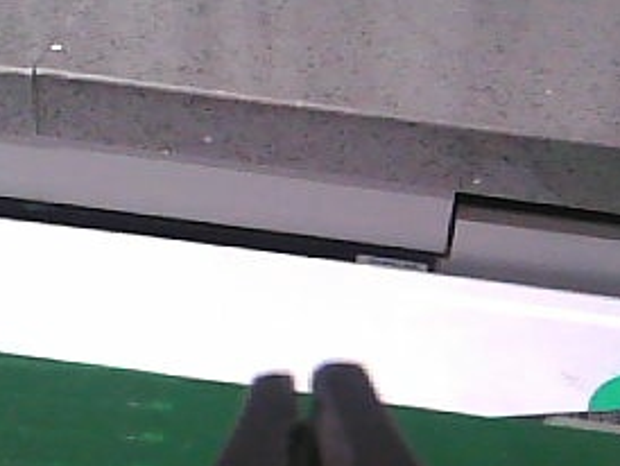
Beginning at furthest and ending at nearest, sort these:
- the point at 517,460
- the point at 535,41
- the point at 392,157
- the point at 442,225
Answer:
the point at 535,41, the point at 442,225, the point at 392,157, the point at 517,460

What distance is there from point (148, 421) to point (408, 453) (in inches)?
12.37

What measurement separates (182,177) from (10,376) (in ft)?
0.661

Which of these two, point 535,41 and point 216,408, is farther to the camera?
point 535,41

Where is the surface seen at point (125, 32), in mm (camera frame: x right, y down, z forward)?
(-100, -108, 596)

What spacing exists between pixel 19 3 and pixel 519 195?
294 millimetres

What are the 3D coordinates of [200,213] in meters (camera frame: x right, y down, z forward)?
(-0.060, -0.011, 0.604)

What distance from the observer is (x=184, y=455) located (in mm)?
387

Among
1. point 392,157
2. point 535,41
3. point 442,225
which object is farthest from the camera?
point 535,41

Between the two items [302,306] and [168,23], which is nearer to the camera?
[302,306]

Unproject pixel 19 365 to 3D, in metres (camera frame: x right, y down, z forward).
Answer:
(-0.107, 0.048, 0.416)

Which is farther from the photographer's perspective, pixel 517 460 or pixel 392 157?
pixel 392 157

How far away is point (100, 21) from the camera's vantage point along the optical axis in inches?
23.77

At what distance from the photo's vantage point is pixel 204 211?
1.978 ft

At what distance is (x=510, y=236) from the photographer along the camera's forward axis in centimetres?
59.5

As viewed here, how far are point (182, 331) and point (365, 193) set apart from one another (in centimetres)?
12.1

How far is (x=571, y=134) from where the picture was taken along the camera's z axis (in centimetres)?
54.6

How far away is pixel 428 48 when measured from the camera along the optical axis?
61.4cm

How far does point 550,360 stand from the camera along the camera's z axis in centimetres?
55.1

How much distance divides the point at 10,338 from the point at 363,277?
18.2cm

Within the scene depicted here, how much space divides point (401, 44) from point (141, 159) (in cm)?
15.9

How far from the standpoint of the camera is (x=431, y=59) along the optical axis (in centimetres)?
60.3

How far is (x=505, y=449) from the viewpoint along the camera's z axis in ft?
1.315
